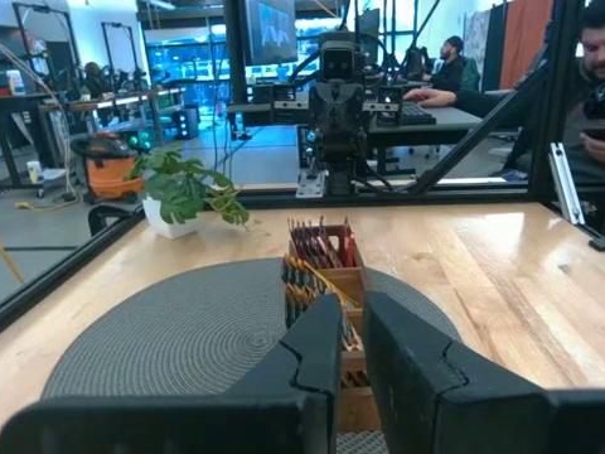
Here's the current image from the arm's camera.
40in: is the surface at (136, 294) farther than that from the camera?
No
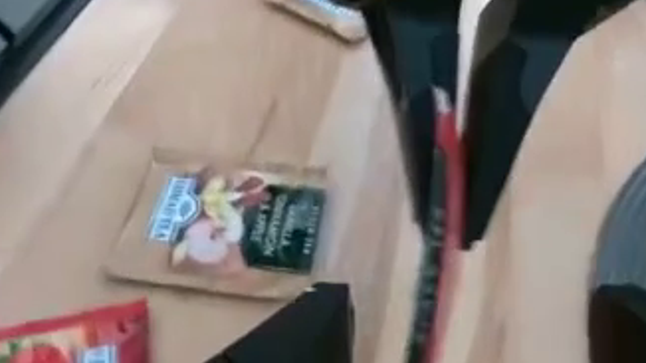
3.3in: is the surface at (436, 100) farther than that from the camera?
Yes
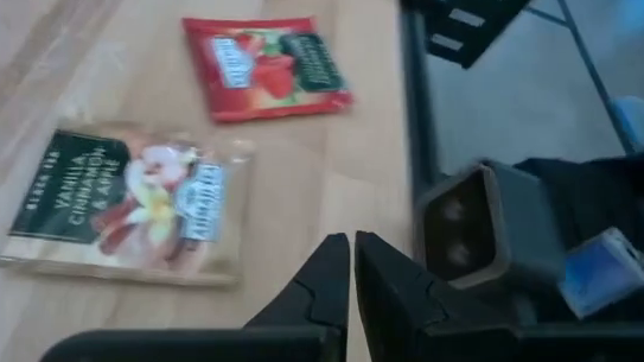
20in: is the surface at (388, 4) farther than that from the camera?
No
